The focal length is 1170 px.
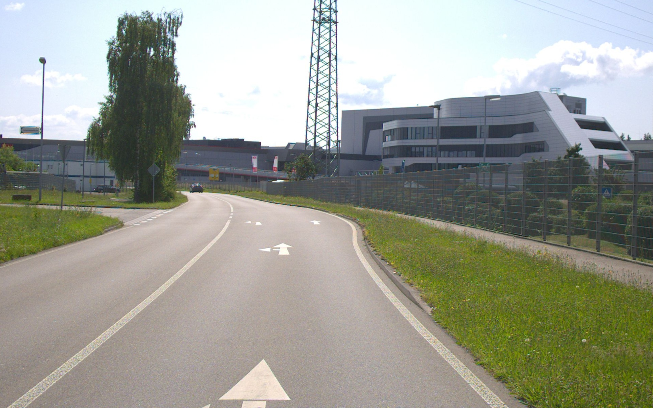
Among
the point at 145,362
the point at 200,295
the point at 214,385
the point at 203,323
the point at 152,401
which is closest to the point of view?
the point at 152,401

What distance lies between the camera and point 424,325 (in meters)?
12.9

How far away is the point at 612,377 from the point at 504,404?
1042mm

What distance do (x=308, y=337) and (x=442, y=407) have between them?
3.89 metres

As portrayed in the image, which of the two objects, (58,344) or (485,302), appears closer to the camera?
(58,344)

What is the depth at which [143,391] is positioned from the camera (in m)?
8.71

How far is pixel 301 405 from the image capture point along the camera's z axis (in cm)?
814

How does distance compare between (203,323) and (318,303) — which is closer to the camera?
(203,323)

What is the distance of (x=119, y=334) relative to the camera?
39.4ft

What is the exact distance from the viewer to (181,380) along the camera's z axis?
9.26m

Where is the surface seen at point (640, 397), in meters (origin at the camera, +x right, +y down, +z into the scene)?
(2.08, 1.29, 7.67)

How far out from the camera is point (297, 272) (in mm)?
20301

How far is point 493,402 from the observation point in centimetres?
840

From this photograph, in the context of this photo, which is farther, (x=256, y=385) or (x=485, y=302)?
(x=485, y=302)

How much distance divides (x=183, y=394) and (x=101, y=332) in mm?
3719

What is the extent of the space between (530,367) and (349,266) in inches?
482

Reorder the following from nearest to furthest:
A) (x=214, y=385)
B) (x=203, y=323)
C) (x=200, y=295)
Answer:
(x=214, y=385), (x=203, y=323), (x=200, y=295)

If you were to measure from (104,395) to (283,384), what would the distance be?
1379 mm

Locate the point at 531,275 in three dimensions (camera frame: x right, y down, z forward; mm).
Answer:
(3204, 1155, 17986)

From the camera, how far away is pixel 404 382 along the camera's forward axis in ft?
30.5

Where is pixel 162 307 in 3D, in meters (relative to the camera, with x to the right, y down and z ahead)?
(-2.02, 1.33, 14.51)

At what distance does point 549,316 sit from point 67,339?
194 inches

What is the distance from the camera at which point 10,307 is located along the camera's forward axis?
14.6 meters
